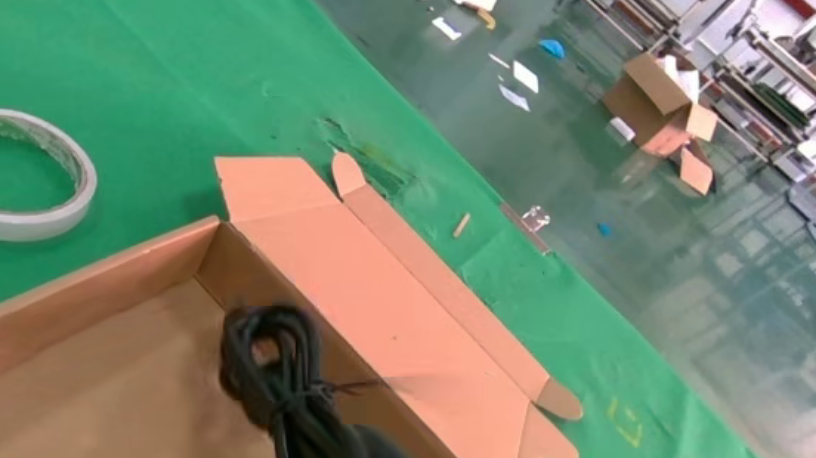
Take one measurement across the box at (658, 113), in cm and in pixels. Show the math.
Real span ≈ 60.5 cm
Opposite edges: (620, 78), (689, 141)
Apparent span = √((689 − 620)² + (141 − 78)²) = 93 px
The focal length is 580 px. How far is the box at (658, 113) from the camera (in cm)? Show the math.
Depth = focal length × real span / apparent span = 580 × 60.5 / 93 = 377.3 cm
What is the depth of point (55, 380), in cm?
28.6
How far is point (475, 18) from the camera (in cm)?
382.5
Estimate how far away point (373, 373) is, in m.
0.338
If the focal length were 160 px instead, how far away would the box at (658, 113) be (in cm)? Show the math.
Depth = focal length × real span / apparent span = 160 × 60.5 / 93 = 104.1 cm
